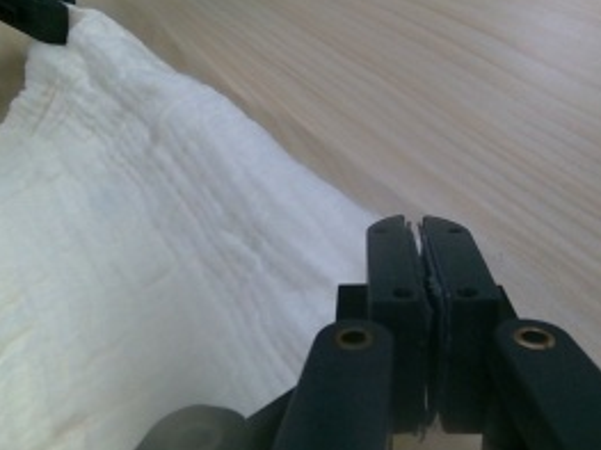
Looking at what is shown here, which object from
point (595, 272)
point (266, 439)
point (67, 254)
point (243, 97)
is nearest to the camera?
point (266, 439)

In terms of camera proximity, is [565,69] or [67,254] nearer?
[565,69]

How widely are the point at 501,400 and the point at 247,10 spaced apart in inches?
11.99

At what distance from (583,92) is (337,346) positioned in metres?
0.178

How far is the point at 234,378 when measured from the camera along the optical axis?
0.159 metres

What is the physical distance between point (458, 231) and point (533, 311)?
2.68 inches

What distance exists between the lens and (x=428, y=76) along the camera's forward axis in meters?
0.225

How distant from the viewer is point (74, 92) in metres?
0.277

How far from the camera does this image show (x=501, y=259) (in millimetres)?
156

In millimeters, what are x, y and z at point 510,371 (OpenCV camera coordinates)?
(27, 19, 61)

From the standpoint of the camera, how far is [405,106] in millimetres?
217

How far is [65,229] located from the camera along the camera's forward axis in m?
0.236

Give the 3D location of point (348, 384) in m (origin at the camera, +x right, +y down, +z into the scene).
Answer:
(0.006, 0.019, 0.060)

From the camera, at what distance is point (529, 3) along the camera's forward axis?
0.768 feet

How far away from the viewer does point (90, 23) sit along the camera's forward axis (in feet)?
0.906

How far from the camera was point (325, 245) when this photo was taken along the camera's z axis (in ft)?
0.552

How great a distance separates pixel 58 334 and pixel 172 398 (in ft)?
0.203

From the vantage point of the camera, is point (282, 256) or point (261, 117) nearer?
point (282, 256)

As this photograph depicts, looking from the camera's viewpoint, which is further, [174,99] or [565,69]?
[174,99]

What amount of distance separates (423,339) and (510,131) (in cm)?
14.1

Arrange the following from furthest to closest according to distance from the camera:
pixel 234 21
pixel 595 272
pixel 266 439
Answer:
pixel 234 21
pixel 595 272
pixel 266 439

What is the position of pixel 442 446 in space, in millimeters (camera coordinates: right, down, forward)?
(38, 59, 128)

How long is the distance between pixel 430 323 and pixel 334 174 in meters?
0.132
